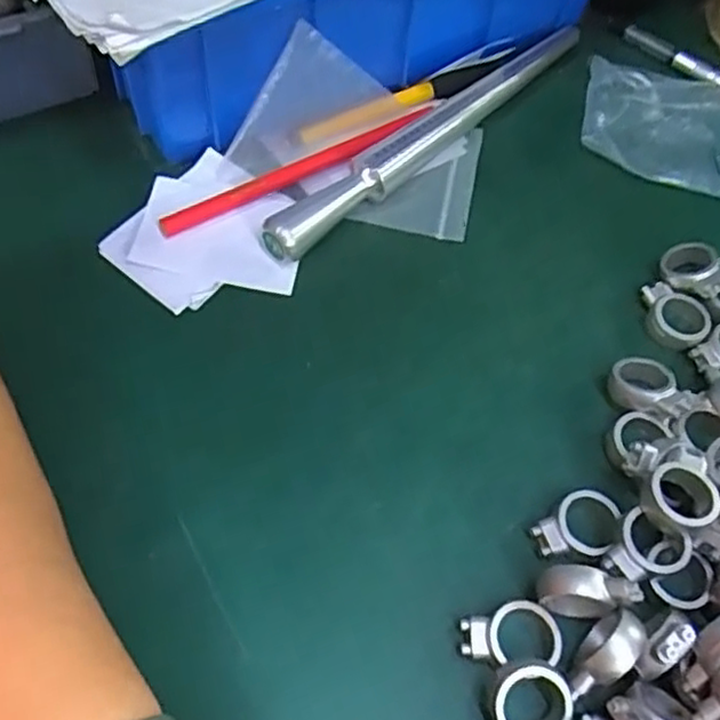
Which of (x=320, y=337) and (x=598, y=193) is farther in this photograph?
(x=598, y=193)

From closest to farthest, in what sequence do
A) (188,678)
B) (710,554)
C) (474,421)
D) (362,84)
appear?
(188,678) → (710,554) → (474,421) → (362,84)

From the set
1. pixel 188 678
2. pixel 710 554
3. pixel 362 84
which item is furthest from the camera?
pixel 362 84

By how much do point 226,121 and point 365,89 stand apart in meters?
0.072

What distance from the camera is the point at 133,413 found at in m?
0.296

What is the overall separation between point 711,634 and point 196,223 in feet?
0.863

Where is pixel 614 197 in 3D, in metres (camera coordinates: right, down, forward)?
(0.131, -0.084, 0.371)

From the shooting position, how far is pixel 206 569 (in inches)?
10.21

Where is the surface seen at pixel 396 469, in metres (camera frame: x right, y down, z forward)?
(0.014, 0.044, 0.290)

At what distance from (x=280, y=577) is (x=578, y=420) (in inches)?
5.53

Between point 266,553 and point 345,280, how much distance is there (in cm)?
13.1

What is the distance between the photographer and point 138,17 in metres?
0.269

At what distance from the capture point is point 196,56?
30.6 cm

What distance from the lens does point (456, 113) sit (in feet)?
1.201

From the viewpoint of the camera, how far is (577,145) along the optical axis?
38.3cm

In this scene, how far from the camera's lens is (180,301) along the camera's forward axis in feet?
1.035

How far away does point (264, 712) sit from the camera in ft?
0.769

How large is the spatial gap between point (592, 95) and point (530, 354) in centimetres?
16.1

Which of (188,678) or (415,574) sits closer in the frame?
(188,678)

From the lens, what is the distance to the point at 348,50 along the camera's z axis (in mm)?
346

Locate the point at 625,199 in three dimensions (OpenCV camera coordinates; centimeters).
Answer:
(13.6, -8.2, 37.0)

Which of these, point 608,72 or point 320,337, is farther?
point 608,72

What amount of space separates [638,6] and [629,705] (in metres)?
0.390
